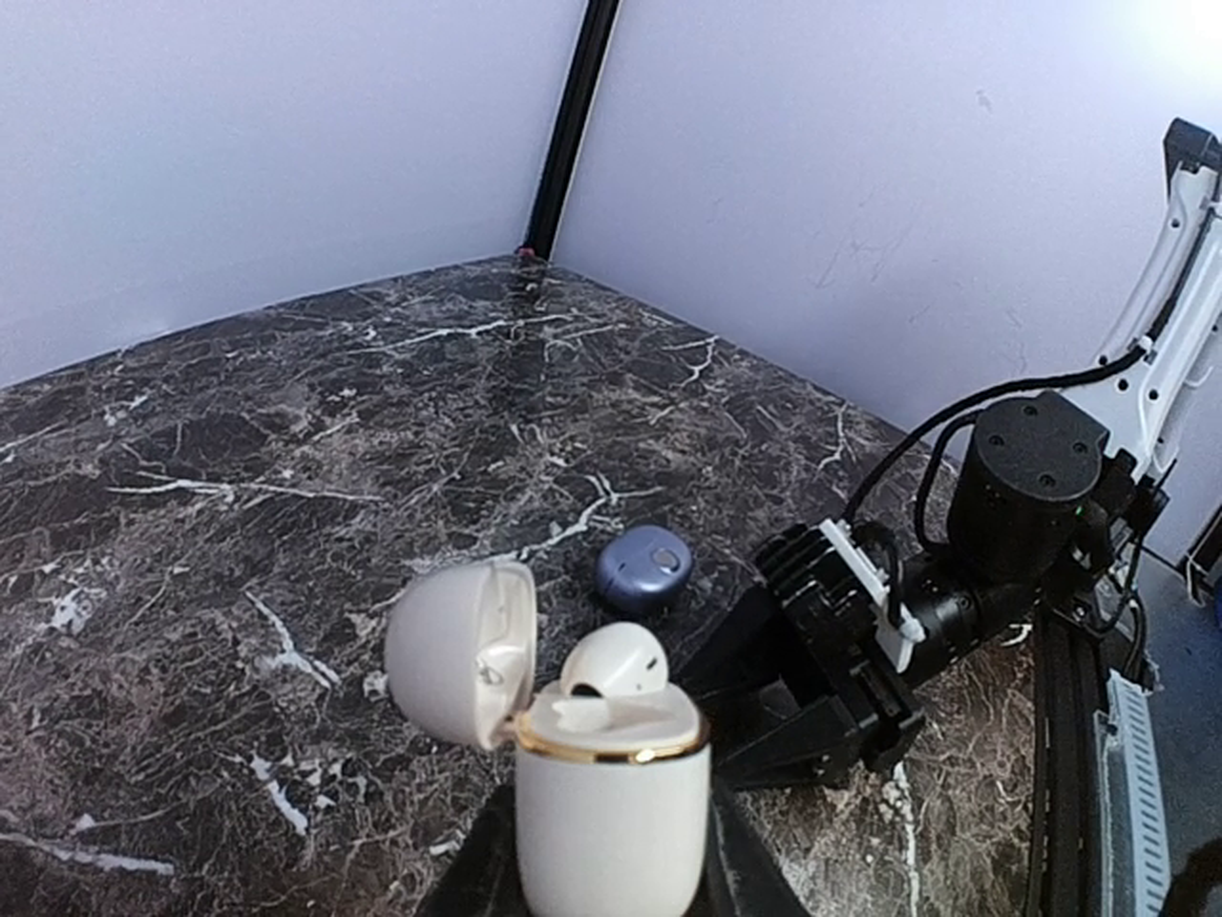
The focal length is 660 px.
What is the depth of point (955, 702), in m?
0.344
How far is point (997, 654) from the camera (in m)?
0.394
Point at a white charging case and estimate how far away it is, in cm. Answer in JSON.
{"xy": [613, 768], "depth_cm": 5.9}
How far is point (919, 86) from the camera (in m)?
0.599
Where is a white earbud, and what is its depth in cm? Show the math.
Pixel: (617, 660)
Edge pixels: (566, 660), (665, 660)
Span in the image = 665 - 566 = 99 px
Physical span ~ 1.4 cm
Depth = focal length * physical span / span in the image = 660 * 1.4 / 99 = 9.3 cm
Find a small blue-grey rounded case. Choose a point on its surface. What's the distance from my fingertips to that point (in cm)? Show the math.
Where the fingertips would meet: pixel (611, 808), depth ~ 9.2 cm
Small blue-grey rounded case: pixel (642, 572), depth ~ 34.4 cm
Ahead = object depth - fingertip depth = 34.4 - 9.2 = 25.2 cm
Right of the fingertips ~ 2.2 cm
Down from the fingertips ~ 0.5 cm
Total distance = sqrt(ahead**2 + right**2 + down**2) = sqrt(25.2**2 + 2.2**2 + 0.5**2) = 25.3 cm
